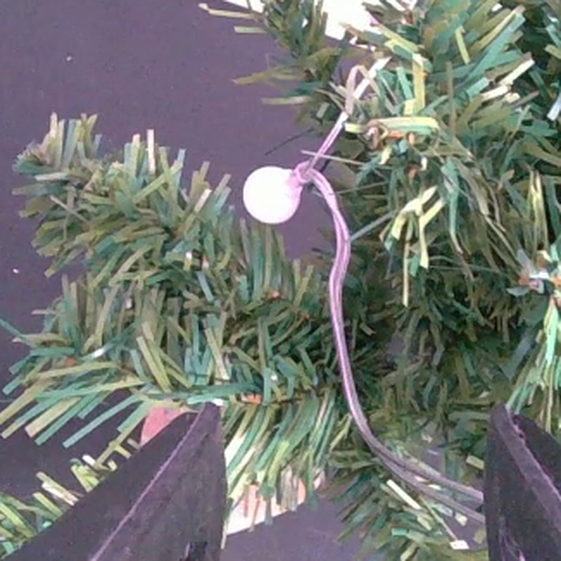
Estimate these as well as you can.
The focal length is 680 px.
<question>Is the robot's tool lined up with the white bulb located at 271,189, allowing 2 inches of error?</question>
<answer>Yes</answer>
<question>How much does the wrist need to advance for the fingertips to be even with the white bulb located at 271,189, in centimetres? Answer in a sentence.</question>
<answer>To be level with the white bulb located at 271,189, the gripper must still advance 9.5 centimetres.</answer>
